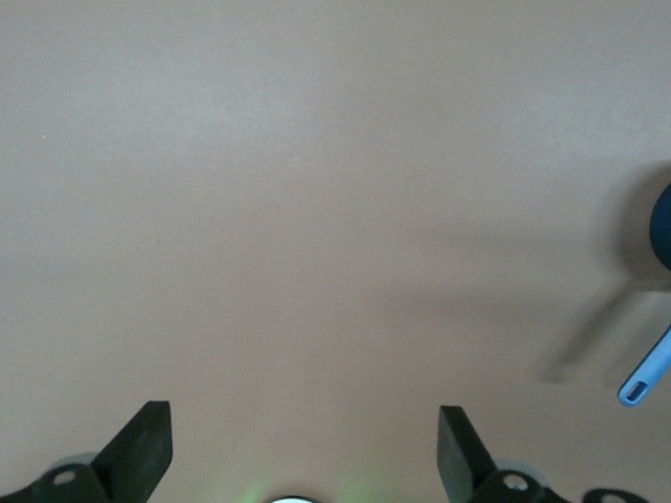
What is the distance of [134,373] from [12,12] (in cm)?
51.9

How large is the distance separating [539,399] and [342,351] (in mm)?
300

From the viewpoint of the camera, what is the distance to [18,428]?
70.7cm

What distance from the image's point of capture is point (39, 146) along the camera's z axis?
0.622 metres

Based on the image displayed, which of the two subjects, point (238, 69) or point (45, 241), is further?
point (45, 241)

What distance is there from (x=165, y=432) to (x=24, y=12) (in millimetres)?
677

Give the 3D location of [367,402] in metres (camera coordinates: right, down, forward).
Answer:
(0.047, 0.227, 0.676)

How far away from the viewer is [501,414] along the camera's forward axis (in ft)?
2.201

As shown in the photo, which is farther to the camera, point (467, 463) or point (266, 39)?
point (266, 39)

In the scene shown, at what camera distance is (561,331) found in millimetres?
643

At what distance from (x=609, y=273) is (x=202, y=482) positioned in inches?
27.12

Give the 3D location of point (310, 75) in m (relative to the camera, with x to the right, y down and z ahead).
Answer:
(-0.032, -0.229, 0.592)

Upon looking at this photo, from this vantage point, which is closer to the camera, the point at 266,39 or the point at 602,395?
the point at 266,39

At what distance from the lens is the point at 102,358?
679 millimetres

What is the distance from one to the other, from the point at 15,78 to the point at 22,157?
103 mm

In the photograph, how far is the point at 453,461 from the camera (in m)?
0.131

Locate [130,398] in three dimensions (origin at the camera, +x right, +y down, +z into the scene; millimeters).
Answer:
(-316, 226, 690)

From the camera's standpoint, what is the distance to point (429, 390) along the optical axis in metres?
0.668

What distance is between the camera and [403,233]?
0.626 meters

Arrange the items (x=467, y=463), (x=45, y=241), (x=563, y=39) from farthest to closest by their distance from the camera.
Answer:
1. (x=45, y=241)
2. (x=563, y=39)
3. (x=467, y=463)

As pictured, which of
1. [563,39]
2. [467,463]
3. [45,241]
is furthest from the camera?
[45,241]

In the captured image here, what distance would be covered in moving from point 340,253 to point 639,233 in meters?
0.409

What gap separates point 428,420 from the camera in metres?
0.677
